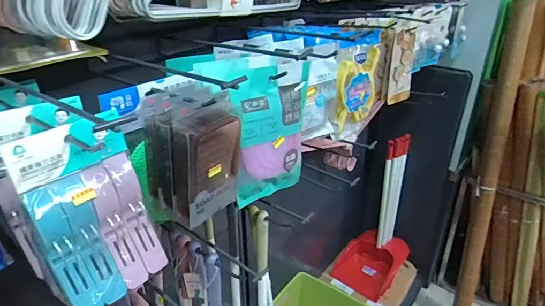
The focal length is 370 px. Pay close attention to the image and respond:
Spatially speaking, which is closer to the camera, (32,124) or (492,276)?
(32,124)

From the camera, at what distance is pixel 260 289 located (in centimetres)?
83.8

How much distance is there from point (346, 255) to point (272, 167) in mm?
1430

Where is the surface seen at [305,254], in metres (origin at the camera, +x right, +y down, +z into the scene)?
(0.191, 0.578, 2.119)

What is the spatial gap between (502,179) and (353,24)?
128.9 centimetres

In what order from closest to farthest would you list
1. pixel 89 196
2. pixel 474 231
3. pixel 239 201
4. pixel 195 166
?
pixel 89 196
pixel 195 166
pixel 239 201
pixel 474 231

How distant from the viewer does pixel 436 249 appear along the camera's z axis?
2.026 meters

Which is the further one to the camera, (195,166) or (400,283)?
(400,283)

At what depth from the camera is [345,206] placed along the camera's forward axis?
2030mm

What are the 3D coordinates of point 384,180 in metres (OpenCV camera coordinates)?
(0.539, 0.132, 1.787)

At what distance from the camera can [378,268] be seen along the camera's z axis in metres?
1.937

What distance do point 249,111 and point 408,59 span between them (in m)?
0.645

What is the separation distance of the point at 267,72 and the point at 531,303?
2.321 metres

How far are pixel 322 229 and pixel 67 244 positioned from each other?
182.6cm

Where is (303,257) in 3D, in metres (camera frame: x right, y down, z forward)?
(0.179, 0.595, 2.126)

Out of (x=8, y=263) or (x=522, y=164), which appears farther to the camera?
(x=522, y=164)

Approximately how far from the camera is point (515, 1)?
140.8 centimetres

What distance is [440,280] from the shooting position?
211.5 cm

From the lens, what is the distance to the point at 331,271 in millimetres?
1885

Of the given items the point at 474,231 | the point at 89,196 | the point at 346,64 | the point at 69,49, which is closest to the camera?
the point at 89,196

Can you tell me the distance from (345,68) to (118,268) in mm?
558

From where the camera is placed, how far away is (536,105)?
1.496 metres

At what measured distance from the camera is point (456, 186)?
182.0 cm
